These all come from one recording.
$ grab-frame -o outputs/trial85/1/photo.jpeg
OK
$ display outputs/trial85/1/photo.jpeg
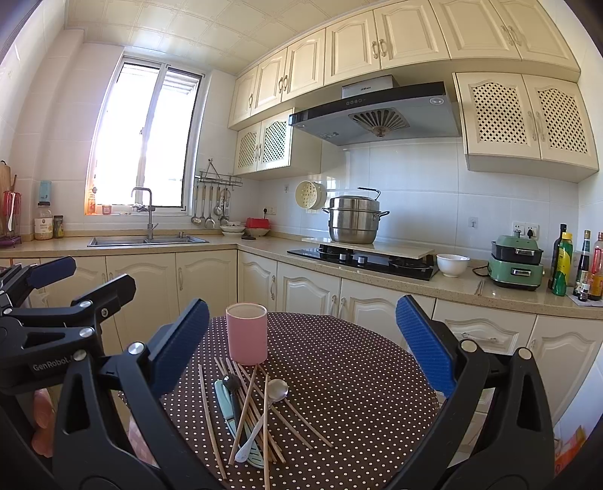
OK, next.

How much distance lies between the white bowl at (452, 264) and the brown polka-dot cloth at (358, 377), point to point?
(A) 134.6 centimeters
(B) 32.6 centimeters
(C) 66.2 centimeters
C
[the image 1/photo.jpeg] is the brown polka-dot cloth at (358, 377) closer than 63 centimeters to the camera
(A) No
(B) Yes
B
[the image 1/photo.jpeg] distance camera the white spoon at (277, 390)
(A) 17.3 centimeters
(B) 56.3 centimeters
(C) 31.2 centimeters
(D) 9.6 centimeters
C
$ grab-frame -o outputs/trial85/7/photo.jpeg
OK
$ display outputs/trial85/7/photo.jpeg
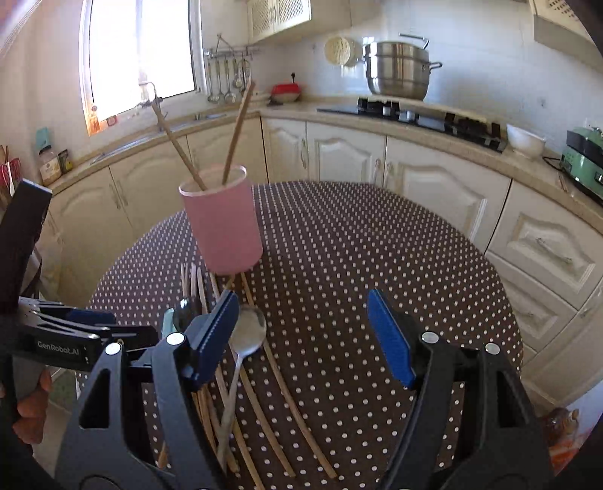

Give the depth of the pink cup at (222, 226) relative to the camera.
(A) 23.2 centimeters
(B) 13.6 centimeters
A
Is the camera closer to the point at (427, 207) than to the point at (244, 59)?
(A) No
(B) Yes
B
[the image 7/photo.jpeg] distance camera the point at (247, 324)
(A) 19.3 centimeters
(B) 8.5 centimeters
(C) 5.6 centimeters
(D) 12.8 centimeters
A
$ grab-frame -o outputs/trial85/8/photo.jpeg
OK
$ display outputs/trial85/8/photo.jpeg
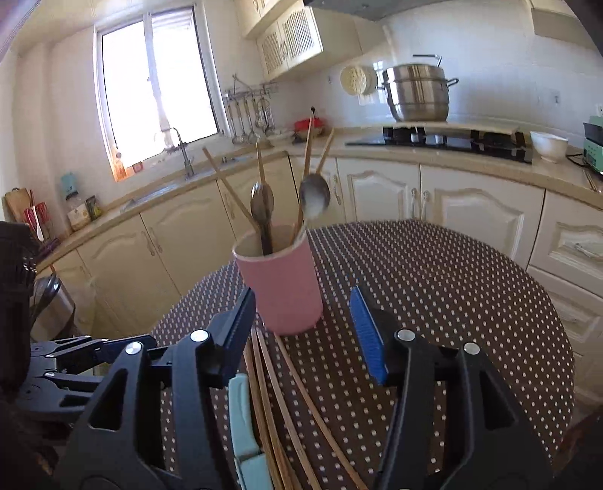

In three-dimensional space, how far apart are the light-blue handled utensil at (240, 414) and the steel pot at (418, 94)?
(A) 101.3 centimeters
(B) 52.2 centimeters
A
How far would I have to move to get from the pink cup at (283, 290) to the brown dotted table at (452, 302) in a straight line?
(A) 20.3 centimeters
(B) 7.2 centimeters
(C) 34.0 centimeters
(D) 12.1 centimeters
A
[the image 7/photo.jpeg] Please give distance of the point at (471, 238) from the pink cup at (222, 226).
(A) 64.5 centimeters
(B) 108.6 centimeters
A
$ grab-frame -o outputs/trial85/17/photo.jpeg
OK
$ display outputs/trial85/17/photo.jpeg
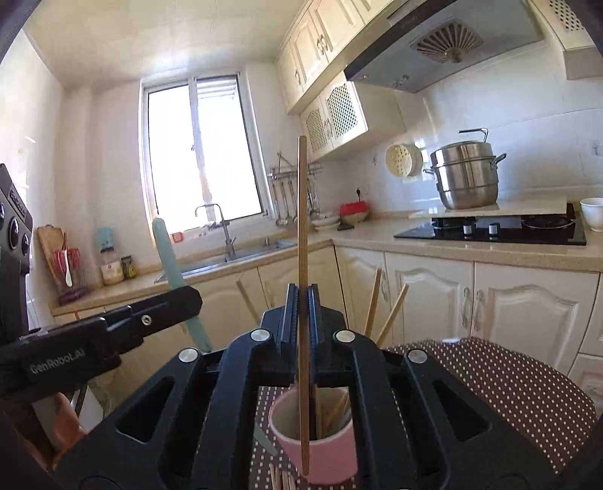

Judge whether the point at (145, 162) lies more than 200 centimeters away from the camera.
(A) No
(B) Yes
A
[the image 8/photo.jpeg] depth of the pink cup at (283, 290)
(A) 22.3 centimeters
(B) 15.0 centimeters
A
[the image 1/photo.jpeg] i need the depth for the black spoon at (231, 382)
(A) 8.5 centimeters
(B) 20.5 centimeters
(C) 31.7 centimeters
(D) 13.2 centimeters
C
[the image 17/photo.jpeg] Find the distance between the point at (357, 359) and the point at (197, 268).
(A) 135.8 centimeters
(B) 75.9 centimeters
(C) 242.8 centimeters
A
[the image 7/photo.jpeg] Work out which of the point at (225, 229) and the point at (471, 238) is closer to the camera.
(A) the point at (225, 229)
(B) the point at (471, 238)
A
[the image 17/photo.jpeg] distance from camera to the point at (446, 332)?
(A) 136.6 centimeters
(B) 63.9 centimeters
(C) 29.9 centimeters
B
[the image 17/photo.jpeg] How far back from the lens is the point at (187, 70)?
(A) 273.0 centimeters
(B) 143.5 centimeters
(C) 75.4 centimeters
B
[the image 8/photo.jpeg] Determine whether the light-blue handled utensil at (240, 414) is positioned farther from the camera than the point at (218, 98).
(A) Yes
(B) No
B
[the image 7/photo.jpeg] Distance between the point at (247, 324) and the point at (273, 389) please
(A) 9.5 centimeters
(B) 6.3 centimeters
B
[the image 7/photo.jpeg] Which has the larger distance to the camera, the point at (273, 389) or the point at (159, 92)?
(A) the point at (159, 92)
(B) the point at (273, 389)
A
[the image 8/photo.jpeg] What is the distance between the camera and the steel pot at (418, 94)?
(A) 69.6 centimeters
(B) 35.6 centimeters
A
